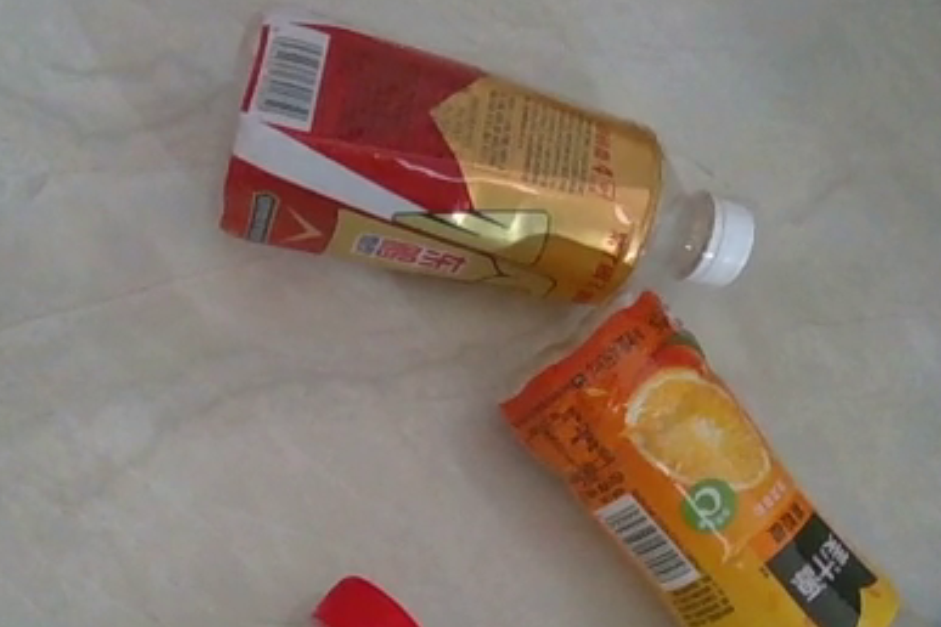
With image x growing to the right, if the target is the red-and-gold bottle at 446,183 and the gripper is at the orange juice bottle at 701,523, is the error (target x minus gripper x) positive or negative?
negative
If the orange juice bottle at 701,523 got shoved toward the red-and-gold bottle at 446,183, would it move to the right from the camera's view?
no
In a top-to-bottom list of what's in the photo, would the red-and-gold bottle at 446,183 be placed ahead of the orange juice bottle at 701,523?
yes
